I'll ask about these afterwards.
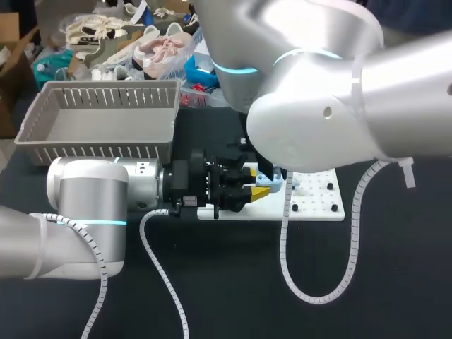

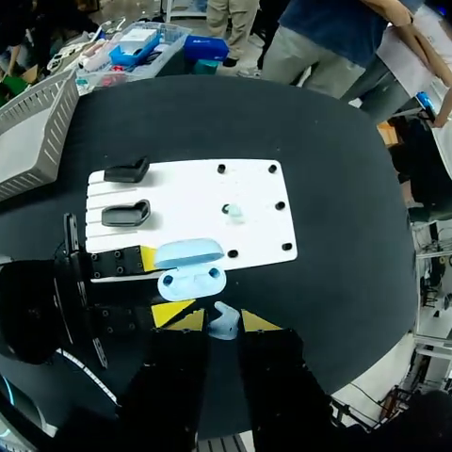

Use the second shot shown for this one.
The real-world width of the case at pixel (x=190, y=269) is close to 4.1 centimetres.
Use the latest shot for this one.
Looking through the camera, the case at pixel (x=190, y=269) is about 13.9 centimetres away.
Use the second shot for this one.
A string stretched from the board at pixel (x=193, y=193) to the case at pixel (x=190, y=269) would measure 15.1 centimetres.
